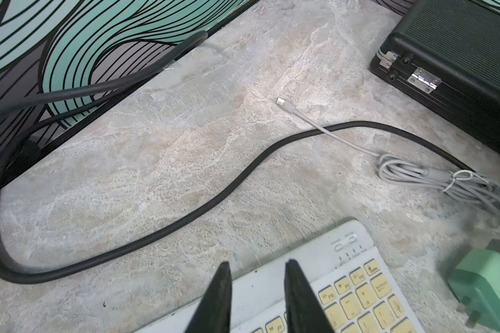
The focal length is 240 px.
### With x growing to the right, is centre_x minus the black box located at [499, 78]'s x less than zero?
Yes

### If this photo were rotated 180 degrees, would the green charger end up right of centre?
No

